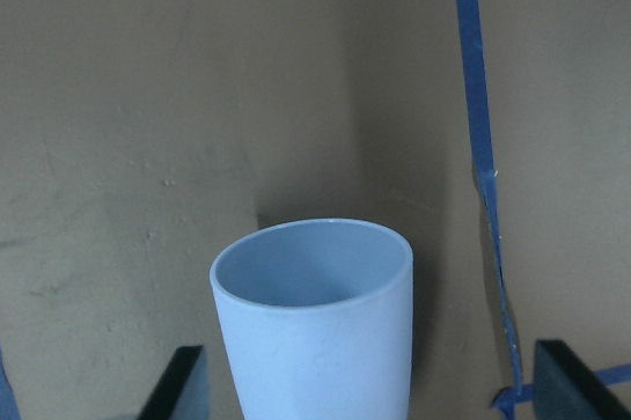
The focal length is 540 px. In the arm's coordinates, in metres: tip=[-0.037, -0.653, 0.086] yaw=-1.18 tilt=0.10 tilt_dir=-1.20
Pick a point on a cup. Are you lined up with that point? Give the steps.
Cup: pixel (313, 293)
Where the gripper would land: (356, 327)
Error right in the image: about -0.010 m
Error up in the image: about -0.012 m, after correcting for the viewing angle (in raw pixels, the point is above the landing spot)
Image right, in the arm's axes = (cos(yaw), sin(yaw)) = (cos(-1.18), sin(-1.18)) = (0.381, -0.925)
Image up, in the arm's axes = (-sin(yaw), cos(yaw)) = (0.925, 0.381)
Move = error right * image right + error up * image up = -0.010 * (0.381, -0.925) + (-0.012) * (0.925, 0.381) = (-0.015, 0.005) m
New position = tip + move = (-0.037, -0.653) + (-0.015, 0.005) = (-0.052, -0.648) m
Distance to move = sqrt((-0.015)^2 + 0.005^2) = 0.016 m
Lined up (within 0.02 m)? 0.016 < 0.02, so yes
